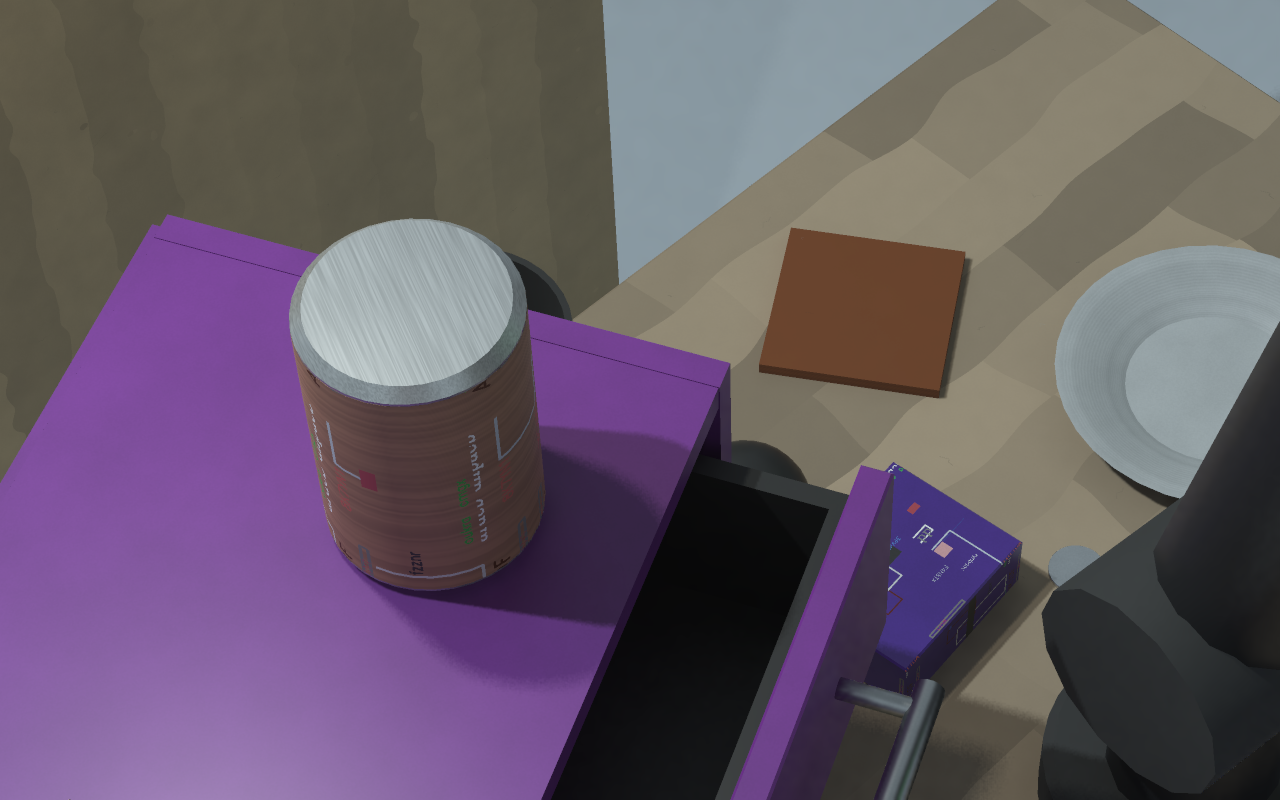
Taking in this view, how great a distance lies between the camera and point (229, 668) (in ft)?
3.35

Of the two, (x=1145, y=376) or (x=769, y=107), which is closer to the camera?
(x=1145, y=376)

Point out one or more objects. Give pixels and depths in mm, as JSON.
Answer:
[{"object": "can", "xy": [420, 402], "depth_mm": 950}]

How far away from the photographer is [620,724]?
1.13 metres

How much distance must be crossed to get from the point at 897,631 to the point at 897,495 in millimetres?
67

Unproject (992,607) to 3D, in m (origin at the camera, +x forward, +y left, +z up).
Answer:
(1.297, -0.146, -0.086)

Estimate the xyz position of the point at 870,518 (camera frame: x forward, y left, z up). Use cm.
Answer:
(106.4, -7.8, -4.0)

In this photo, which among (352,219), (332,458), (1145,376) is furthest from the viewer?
(352,219)

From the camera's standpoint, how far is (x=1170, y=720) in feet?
3.62

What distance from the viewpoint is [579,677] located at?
101.4cm

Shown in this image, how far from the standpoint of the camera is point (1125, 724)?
113.6cm

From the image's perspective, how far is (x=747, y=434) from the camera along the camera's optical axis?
1356 mm

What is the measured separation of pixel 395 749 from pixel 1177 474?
1.478 ft

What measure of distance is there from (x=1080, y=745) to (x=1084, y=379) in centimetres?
19.8

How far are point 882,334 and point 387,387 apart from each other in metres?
0.47

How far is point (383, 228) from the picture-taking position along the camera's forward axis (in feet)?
3.24

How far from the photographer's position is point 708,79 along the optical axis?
2542 mm
